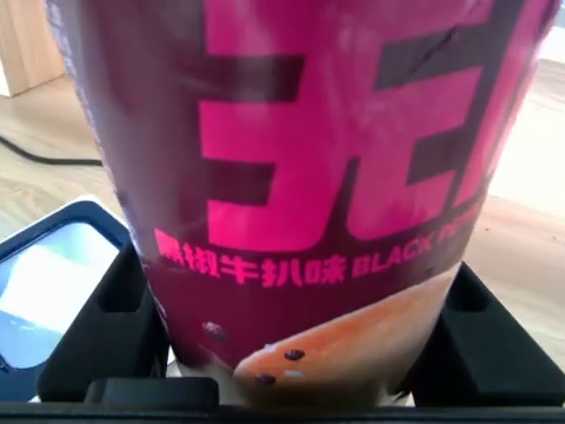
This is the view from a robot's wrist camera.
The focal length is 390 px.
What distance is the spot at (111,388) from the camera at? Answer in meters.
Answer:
That's 0.059 m.
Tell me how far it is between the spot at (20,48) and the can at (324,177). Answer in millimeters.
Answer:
Roughly 533 mm.
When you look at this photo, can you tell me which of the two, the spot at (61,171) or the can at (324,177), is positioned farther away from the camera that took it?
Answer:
My answer is the spot at (61,171).
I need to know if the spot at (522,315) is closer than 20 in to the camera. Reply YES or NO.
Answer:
YES
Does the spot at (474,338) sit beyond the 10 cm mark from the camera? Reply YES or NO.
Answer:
NO
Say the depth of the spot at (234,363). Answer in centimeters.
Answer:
Depth: 6.8 cm.
